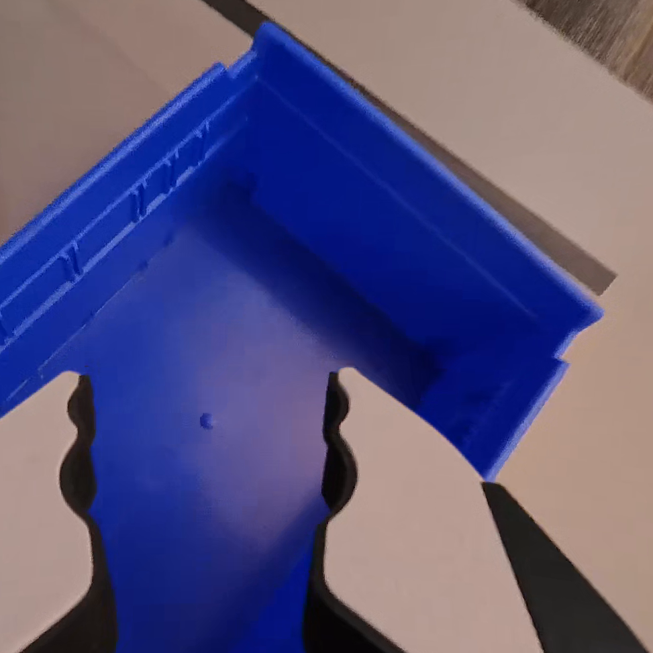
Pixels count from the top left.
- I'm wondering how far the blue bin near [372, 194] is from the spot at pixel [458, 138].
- 0.157 m
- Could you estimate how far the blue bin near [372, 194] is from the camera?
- 0.313 m
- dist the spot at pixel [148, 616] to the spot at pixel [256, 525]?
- 0.076 m
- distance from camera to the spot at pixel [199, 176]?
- 0.315 m
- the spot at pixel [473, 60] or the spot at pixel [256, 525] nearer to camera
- the spot at pixel [256, 525]
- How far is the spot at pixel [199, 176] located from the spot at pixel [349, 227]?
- 0.091 m
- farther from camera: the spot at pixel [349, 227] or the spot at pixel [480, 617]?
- the spot at pixel [349, 227]
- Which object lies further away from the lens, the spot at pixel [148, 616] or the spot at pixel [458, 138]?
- the spot at pixel [458, 138]
